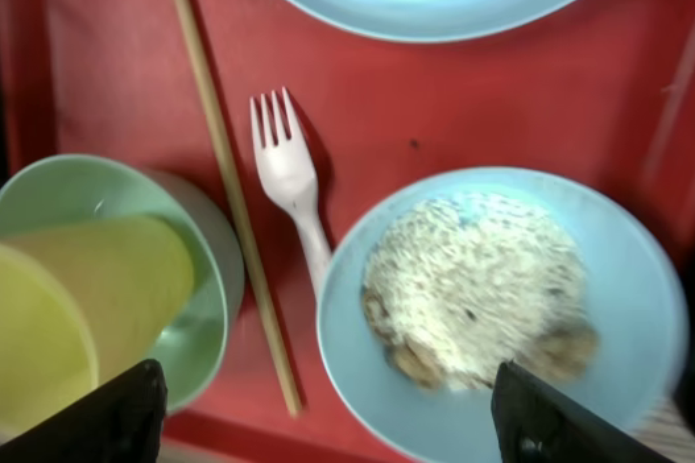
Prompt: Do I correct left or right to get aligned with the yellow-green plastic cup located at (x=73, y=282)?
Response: left

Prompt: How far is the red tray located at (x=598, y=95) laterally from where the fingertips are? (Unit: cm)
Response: right: 10.4 cm

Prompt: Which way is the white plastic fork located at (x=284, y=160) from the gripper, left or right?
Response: left

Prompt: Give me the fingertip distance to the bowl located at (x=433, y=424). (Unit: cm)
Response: about 12.1 cm

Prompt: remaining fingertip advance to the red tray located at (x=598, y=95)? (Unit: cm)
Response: about 10.0 cm

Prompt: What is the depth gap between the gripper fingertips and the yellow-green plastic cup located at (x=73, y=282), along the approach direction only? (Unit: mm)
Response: about 47 mm

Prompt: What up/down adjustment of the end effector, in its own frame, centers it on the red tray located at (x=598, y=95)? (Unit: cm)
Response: up: 4.8 cm

